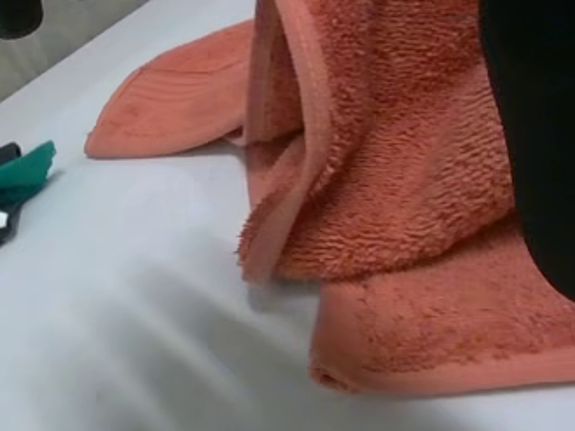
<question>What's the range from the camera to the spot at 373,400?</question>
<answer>~20.2 cm</answer>
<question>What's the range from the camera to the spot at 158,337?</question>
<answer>~25.6 cm</answer>
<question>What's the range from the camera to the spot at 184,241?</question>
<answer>~30.0 cm</answer>
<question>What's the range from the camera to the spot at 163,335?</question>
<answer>~25.5 cm</answer>
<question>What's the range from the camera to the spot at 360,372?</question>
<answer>~20.8 cm</answer>
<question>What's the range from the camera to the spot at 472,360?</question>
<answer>~20.2 cm</answer>
